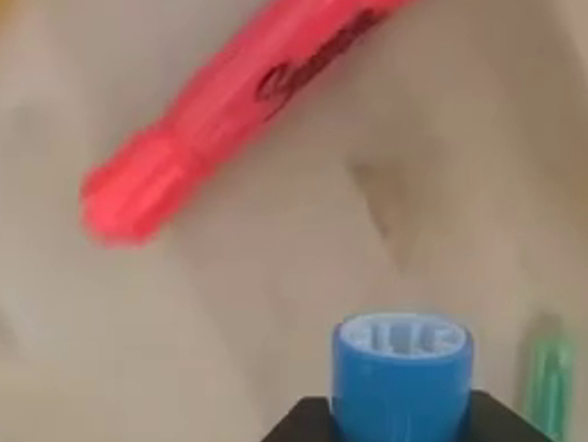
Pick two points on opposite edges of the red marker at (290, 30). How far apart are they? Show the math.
Real size ≈ 1.5 cm
Edges: (268, 6), (323, 67)
Size in the image = √((323 - 268)² + (67 - 6)²) = 82 px
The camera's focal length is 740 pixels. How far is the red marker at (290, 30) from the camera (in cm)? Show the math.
Distance = focal length × real size / size in the image = 740 × 1.5 / 82 = 13.5 cm
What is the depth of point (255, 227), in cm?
16.9
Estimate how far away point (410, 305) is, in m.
0.173
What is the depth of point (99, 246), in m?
0.174
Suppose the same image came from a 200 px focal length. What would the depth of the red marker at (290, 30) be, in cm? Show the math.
Distance = focal length × real size / size in the image = 200 × 1.5 / 82 = 3.7 cm
